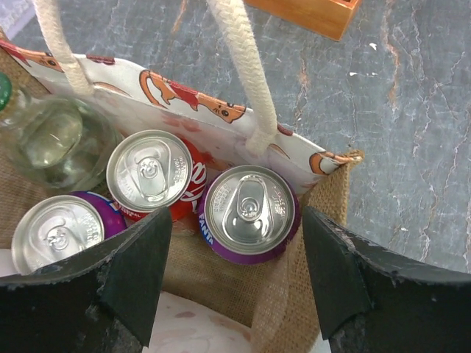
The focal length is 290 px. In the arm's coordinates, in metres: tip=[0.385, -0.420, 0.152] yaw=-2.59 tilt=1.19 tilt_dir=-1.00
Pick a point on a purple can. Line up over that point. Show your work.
Purple can: pixel (249, 212)
Spot straight below the gripper: (237, 219)
Gap right in the image ≈ 0.007 m
Gap up in the image ≈ 0.004 m
Image right, in the arm's axes = (cos(yaw), sin(yaw)) = (cos(-2.59), sin(-2.59)) = (-0.852, -0.524)
Image up, in the arm's axes = (-sin(yaw), cos(yaw)) = (0.524, -0.852)
Move = gap right · image right + gap up · image up = 0.007 · (-0.852, -0.524) + 0.004 · (0.524, -0.852) = (-0.004, -0.007) m
Goal = tip + move = (0.385, -0.420) + (-0.004, -0.007) = (0.381, -0.427) m
Distance to move = √((-0.004)² + (-0.007)²) = 0.008 m
Already lined up (within 0.02 m)? 0.008 < 0.02, so yes
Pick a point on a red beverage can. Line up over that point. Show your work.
Red beverage can: pixel (156, 170)
Spot straight below the gripper: (237, 219)
Gap right in the image ≈ -0.050 m
Gap up in the image ≈ 0.030 m
Image right, in the arm's axes = (cos(yaw), sin(yaw)) = (cos(-2.59), sin(-2.59)) = (-0.852, -0.524)
Image up, in the arm's axes = (-sin(yaw), cos(yaw)) = (0.524, -0.852)
Move = gap right · image right + gap up · image up = -0.050 · (-0.852, -0.524) + 0.030 · (0.524, -0.852) = (0.058, 0.001) m
Goal = tip + move = (0.385, -0.420) + (0.058, 0.001) = (0.443, -0.419) m
Distance to move = √(0.058² + 0.001²) = 0.058 m
Already lined up (within 0.02 m)? 0.058 ≥ 0.02, so no
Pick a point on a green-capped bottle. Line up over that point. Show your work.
Green-capped bottle: pixel (59, 143)
Spot straight below the gripper: (237, 219)
Gap right in the image ≈ -0.106 m
Gap up in the image ≈ 0.044 m
Image right, in the arm's axes = (cos(yaw), sin(yaw)) = (cos(-2.59), sin(-2.59)) = (-0.852, -0.524)
Image up, in the arm's axes = (-sin(yaw), cos(yaw)) = (0.524, -0.852)
Move = gap right · image right + gap up · image up = -0.106 · (-0.852, -0.524) + 0.044 · (0.524, -0.852) = (0.113, 0.018) m
Goal = tip + move = (0.385, -0.420) + (0.113, 0.018) = (0.498, -0.402) m
Distance to move = √(0.113² + 0.018²) = 0.114 m
Already lined up (within 0.02 m)? 0.114 ≥ 0.02, so no
